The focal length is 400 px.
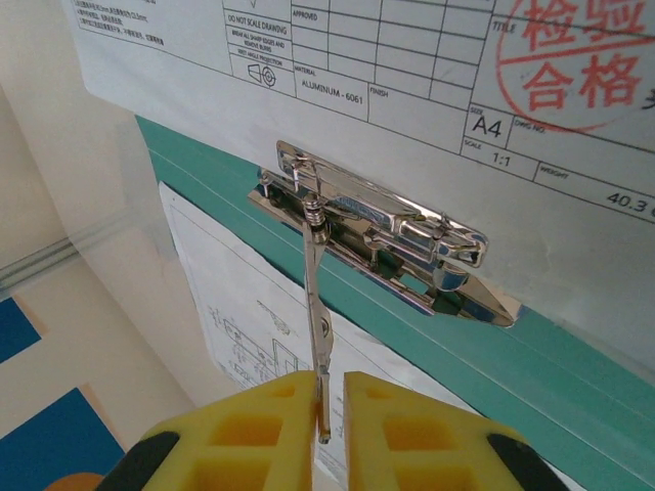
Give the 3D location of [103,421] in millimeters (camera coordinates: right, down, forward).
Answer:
(-384, 306, 689)

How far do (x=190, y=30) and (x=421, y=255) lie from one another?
102mm

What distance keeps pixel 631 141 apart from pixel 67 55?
281 mm

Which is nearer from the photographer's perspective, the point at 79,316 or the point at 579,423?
the point at 579,423

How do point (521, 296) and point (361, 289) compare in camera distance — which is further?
point (361, 289)

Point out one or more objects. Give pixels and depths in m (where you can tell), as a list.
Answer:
- flat teal-green paper folder (532,359): 0.099 m
- white paper sheet (409,61): 0.080 m
- round red stamp (582,51): 0.058 m
- shiny metal clip (388,230): 0.107 m
- thin silver metal lever (314,276)

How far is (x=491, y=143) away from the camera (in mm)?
77

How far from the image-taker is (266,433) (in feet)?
0.238

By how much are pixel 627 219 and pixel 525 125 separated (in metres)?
0.023

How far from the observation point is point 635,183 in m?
0.063

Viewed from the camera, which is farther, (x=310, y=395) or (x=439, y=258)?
(x=439, y=258)

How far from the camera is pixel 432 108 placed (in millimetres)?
82

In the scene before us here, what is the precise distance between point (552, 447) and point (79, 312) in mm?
831

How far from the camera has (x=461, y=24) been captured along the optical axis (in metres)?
0.069

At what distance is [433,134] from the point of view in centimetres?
8.5

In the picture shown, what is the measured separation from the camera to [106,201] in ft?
1.188

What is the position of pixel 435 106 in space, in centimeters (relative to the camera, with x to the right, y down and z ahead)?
(2.2, -2.8, 8.1)

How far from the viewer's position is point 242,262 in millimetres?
201
